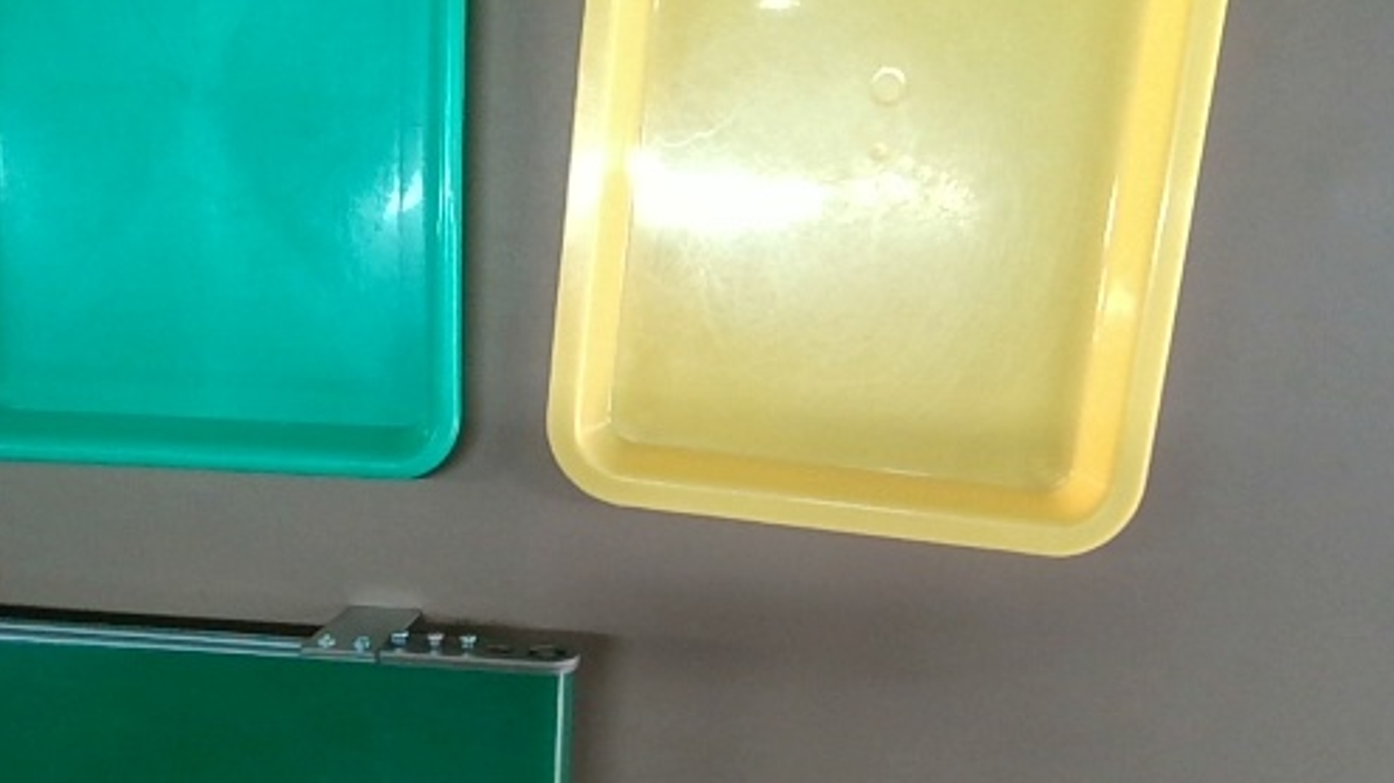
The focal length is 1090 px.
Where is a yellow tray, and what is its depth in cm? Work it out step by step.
Location: (911, 7)
Opposite edges: (578, 106), (1195, 168)
Size in pixels = sqrt((1195 - 578)^2 + (168 - 106)^2) = 620 px
Physical size ≈ 26.2 cm
Depth = focal length * physical size / size in pixels = 1090 * 26.2 / 620 = 46.1 cm
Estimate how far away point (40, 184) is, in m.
0.495
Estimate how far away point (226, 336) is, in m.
0.503
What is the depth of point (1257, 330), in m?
0.495
